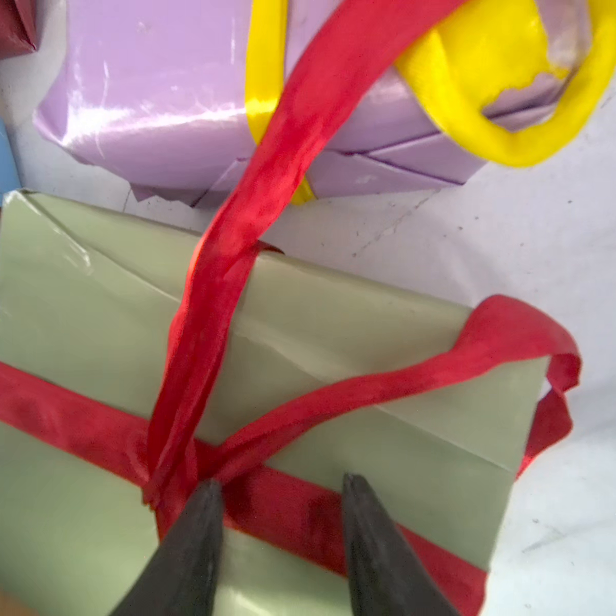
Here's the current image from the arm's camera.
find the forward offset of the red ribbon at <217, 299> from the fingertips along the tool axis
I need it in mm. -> Something like 24 mm.
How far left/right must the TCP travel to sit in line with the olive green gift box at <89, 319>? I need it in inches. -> Close to 2.4 in to the left.
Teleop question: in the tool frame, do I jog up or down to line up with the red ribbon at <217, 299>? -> It's up.
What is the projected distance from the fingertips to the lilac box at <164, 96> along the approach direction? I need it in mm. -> 43 mm from the fingertips.
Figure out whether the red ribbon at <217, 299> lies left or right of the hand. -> Left, I think.
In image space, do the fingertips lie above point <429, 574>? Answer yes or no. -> Yes.
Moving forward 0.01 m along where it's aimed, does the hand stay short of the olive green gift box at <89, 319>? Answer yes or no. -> yes
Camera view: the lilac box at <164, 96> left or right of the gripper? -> Left, no doubt.
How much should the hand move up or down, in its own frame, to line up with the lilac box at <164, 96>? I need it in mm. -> It's 92 mm up in the gripper's frame.
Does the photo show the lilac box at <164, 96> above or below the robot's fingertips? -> In the photo, the lilac box at <164, 96> is above the robot's fingertips.
